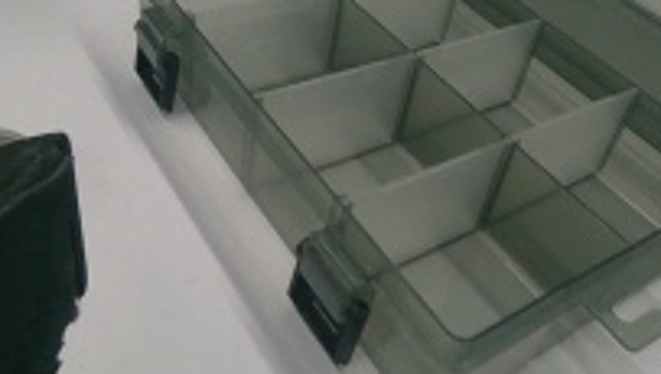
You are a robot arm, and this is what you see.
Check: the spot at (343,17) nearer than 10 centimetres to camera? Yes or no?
No

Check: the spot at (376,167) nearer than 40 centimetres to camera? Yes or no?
Yes

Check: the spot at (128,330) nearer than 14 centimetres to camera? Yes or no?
No

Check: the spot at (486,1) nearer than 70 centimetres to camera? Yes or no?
Yes

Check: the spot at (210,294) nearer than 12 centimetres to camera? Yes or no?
No

